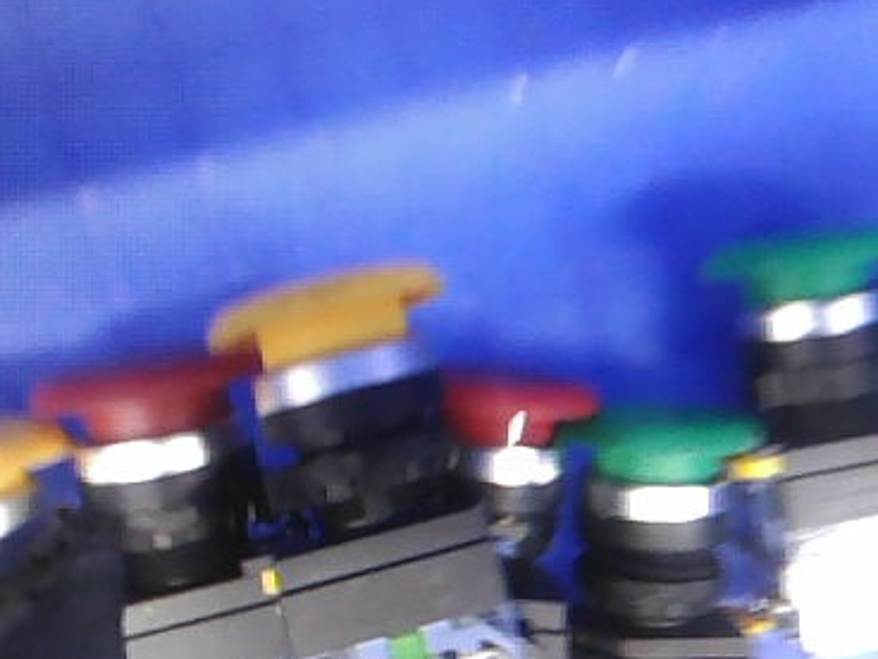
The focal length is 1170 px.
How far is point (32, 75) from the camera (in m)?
0.213
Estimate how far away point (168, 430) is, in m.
0.191
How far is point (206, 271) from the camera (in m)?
0.221
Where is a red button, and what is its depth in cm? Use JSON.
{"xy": [495, 411], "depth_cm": 19.8}
